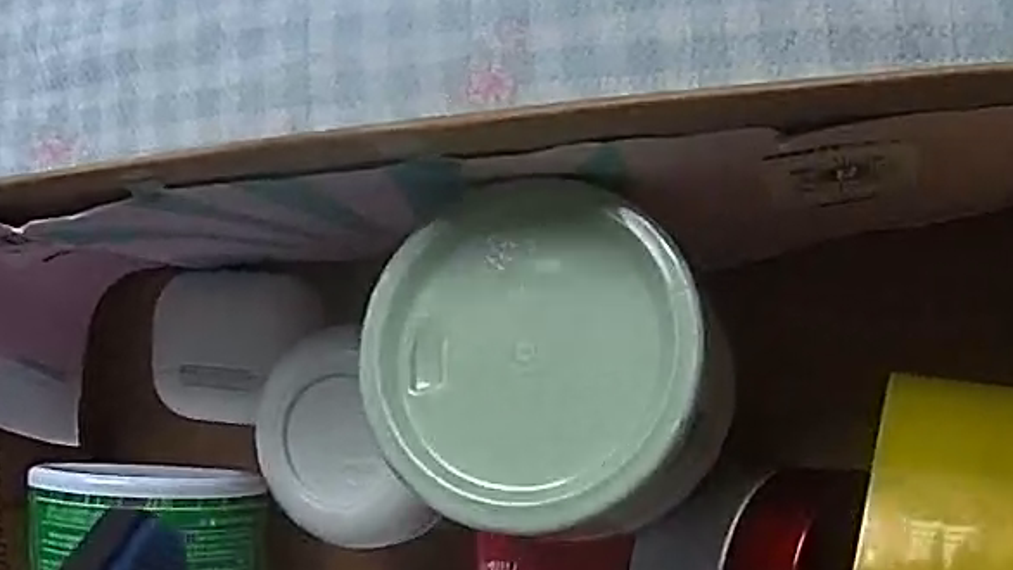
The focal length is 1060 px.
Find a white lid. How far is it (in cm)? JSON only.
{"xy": [317, 446], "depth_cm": 24.2}
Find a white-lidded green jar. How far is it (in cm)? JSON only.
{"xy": [547, 377], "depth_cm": 19.2}
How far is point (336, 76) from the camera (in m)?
0.305
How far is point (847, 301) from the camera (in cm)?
25.1
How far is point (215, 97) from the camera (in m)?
0.317
